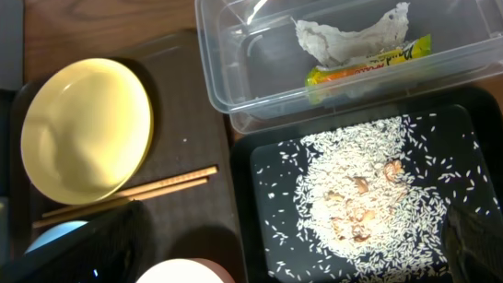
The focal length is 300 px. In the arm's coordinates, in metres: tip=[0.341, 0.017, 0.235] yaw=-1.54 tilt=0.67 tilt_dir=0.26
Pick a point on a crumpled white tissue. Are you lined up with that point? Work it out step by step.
Crumpled white tissue: pixel (350, 36)
Spot straight below the gripper: (330, 198)
Error right in the image: about 0.027 m
Error up in the image: about 0.177 m
Image right, in the arm's axes = (cos(yaw), sin(yaw)) = (cos(-1.54), sin(-1.54)) = (0.031, -1.000)
Image up, in the arm's axes = (-sin(yaw), cos(yaw)) = (1.000, 0.031)
Move = error right * image right + error up * image up = 0.027 * (0.031, -1.000) + 0.177 * (1.000, 0.031) = (0.178, -0.022) m
Goal = tip + move = (0.341, 0.017) + (0.178, -0.022) = (0.519, -0.005) m
Length of the move = sqrt(0.178^2 + (-0.022)^2) = 0.179 m
Lined up (within 0.02 m)? 0.179 >= 0.02, so no
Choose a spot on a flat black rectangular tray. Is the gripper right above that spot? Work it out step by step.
Flat black rectangular tray: pixel (493, 154)
Spot straight below the gripper: (330, 198)
Error right in the image: about 0.162 m
Error up in the image: about 0.045 m
Image right, in the arm's axes = (cos(yaw), sin(yaw)) = (cos(-1.54), sin(-1.54)) = (0.031, -1.000)
Image up, in the arm's axes = (-sin(yaw), cos(yaw)) = (1.000, 0.031)
Move = error right * image right + error up * image up = 0.162 * (0.031, -1.000) + 0.045 * (1.000, 0.031) = (0.050, -0.161) m
Goal = tip + move = (0.341, 0.017) + (0.050, -0.161) = (0.391, -0.144) m
Length of the move = sqrt(0.050^2 + (-0.161)^2) = 0.169 m
Lined up (within 0.02 m)? 0.169 >= 0.02, so no
